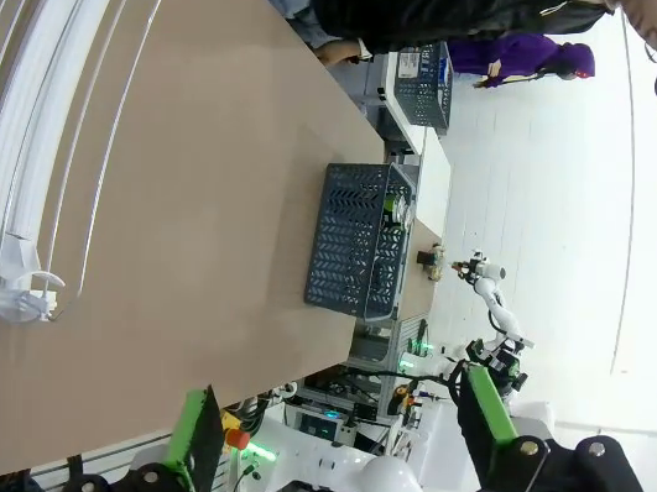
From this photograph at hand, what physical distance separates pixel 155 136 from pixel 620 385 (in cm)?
433.4

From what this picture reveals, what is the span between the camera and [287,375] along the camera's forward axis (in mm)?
824

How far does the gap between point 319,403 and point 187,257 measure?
8.099 ft

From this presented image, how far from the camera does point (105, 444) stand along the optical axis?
0.41 meters

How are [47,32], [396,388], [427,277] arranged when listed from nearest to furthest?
1. [47,32]
2. [396,388]
3. [427,277]

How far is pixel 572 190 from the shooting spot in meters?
3.85

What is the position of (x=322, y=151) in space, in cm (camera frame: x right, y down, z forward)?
(-1.1, -17.5, 81.9)

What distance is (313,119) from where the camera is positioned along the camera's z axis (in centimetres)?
76.4

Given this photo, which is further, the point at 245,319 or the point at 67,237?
the point at 245,319

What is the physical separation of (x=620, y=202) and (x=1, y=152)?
14.979ft

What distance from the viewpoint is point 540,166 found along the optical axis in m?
3.99

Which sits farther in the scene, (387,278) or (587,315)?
(587,315)

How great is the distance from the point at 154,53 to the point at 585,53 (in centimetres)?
275.5

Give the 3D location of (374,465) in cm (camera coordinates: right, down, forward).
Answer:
(9.7, 45.8, 86.2)

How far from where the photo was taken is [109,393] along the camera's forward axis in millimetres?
418

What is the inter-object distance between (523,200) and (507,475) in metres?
4.33

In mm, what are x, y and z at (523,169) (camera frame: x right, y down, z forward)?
(1891, -735, 4035)

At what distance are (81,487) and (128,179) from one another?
1.217ft

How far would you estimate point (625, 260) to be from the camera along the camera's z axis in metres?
3.57

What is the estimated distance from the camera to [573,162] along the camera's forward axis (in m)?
3.88

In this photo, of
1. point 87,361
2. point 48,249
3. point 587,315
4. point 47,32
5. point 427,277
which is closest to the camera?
point 47,32

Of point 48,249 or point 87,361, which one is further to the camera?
point 87,361

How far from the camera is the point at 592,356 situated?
3539 millimetres
